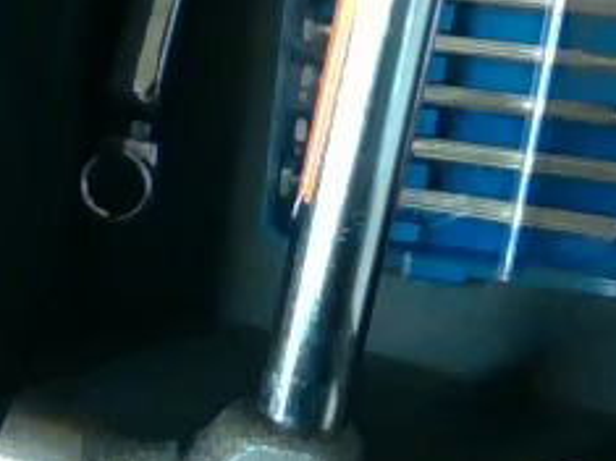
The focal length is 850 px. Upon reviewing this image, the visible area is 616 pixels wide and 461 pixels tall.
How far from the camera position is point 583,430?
0.168 metres

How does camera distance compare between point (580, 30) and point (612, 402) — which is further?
point (612, 402)

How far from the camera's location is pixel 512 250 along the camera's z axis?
163mm

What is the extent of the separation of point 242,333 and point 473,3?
0.252ft

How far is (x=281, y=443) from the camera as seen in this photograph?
0.084m

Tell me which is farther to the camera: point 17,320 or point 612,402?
point 612,402

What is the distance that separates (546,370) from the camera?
17.4 centimetres

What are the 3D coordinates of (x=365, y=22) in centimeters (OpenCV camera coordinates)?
(0.5, -2.0, 8.1)

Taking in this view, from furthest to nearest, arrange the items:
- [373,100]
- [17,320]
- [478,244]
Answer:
1. [478,244]
2. [17,320]
3. [373,100]

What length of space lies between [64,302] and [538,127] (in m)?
0.095

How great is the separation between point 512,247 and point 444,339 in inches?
0.97

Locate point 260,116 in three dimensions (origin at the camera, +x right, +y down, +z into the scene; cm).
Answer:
(-1.0, -2.2, 16.7)

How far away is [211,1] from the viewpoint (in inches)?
6.31

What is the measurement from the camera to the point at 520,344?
174 millimetres

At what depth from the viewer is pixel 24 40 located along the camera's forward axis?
12.6cm

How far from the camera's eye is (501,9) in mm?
155

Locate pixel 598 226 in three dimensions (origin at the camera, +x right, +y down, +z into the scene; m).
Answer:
(0.053, -0.001, 0.162)

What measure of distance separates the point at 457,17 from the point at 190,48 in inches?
1.95

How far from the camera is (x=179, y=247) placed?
17.2cm

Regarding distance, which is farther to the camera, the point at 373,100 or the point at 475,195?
the point at 475,195

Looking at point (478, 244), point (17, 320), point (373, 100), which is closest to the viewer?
point (373, 100)

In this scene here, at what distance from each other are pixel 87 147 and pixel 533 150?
0.271 ft

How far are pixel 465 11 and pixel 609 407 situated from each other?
84 mm
